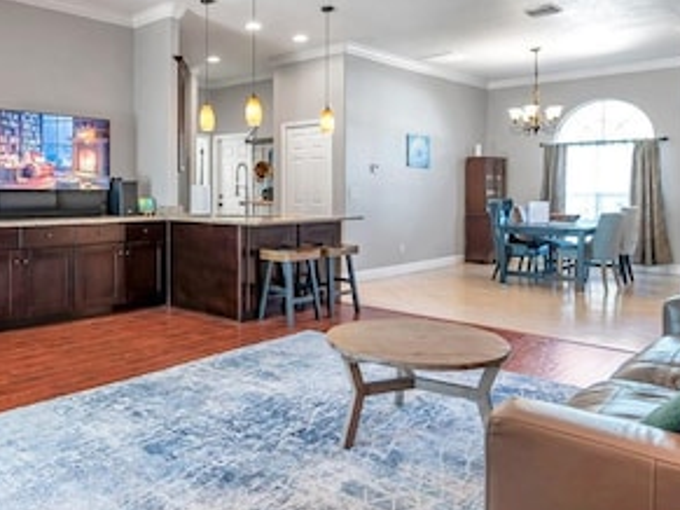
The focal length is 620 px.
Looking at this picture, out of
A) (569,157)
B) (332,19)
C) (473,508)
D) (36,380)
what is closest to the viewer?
(473,508)

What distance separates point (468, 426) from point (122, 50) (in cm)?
475

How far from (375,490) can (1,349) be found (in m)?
2.92

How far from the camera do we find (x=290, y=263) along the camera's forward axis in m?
5.23

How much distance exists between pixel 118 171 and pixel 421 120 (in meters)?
4.53

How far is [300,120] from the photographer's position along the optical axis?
787cm

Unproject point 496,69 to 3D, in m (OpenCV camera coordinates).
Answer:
(2.13, -2.67, 9.23)

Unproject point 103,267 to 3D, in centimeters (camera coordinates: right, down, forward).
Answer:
(-208, 12, 521)

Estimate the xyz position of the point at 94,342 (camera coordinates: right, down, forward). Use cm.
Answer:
(-179, 64, 435)

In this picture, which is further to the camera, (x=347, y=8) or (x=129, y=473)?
(x=347, y=8)

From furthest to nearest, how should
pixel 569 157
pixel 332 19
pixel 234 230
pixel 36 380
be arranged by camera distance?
pixel 569 157 > pixel 332 19 > pixel 234 230 > pixel 36 380

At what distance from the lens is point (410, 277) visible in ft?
27.4

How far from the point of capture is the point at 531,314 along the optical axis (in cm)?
610

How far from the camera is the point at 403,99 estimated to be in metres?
8.41

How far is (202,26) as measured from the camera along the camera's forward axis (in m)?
6.38

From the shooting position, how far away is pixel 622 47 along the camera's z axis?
319 inches

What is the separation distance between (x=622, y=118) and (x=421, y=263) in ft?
11.4

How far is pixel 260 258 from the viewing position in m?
5.38

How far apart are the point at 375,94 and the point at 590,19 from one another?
2.42 meters

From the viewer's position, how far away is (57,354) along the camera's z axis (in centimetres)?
401

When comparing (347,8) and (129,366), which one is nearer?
(129,366)

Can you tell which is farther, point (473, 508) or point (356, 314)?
point (356, 314)

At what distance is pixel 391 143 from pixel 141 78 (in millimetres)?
3543
